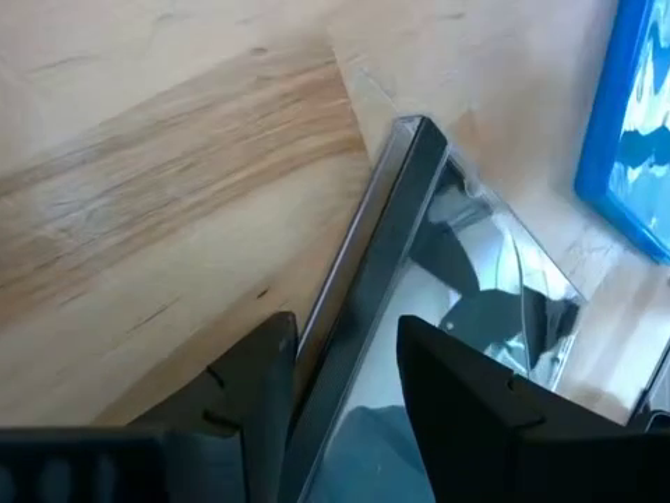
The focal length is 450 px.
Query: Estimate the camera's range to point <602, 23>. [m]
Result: Approximately 0.206 metres.
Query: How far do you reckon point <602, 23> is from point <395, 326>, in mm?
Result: Approximately 174 millimetres.
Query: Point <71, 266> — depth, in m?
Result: Approximately 0.083 metres.
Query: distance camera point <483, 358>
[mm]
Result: Approximately 82 millimetres.
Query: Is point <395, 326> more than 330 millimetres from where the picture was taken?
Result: No.
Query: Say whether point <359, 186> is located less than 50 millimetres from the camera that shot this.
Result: No.
